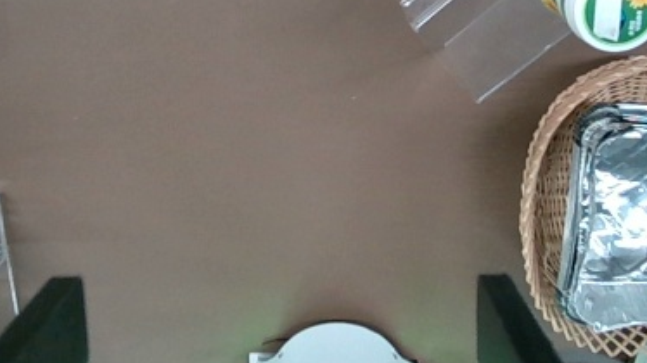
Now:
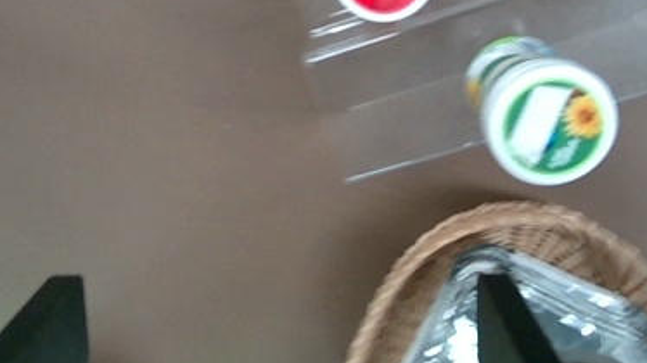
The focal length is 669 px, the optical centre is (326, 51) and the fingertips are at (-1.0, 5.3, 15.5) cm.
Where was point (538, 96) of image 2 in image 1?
out of view
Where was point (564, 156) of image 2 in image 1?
[637, 23]
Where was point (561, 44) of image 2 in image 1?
out of view
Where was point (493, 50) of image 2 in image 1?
out of view
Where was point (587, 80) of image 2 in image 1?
out of view
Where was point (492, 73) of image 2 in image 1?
out of view
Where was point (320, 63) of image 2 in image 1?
[424, 25]
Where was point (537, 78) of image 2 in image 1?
out of view
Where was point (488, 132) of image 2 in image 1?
[574, 29]
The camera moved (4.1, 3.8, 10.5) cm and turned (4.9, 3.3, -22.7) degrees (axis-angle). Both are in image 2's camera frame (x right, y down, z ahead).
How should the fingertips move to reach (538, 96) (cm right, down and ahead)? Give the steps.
Match in image 1: out of view, so can't triangulate
Depth: about 28.9 cm
Right of the camera = (x - centre x) * depth / focal length = (538 - 326) * 28.9 / 669 = 9.2 cm
Down from the camera = (y - centre y) * depth / focal length = (96 - 51) * 28.9 / 669 = 1.9 cm
From the fingertips = (right, down, depth) - fingertips = (9.2, 1.9, 28.9) - (-1.0, 5.3, 15.5) = (10.2, -3.4, 13.4) cm
If I closed now, would that point be between the fingertips? no
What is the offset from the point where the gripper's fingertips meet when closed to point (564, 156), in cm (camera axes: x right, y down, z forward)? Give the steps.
Match in image 1: (637, 23)
Lens distortion: small
Without the rotation = (637, 23) rotated by (-4.9, -3.3, 22.7) degrees = (570, 192)
Shift in y = 192 - 156 = 36 px
Pixels from centre = 192 - 51 = 141 px
Depth = (focal length * move down - pixels from centre * move ahead) / shift = (669 * 3.8 - 141 * 10.5) / 36 = (2542.2 - 1480.5) / 36 = 1061.7 / 36 = 29.5 cm
Right of the camera = (x - centre x) * depth / focal length = (564 - 326) * 29.5 / 669 = 10.5 cm
Down from the camera = (y - centre y) * depth / focal length = (156 - 51) * 29.5 / 669 = 4.6 cm
From the fingertips = (right, down, depth) - fingertips = (10.5, 4.6, 29.5) - (-1.0, 5.3, 15.5) = (11.5, -0.7, 14.0) cm
If I closed now, would that point be between the fingertips? no
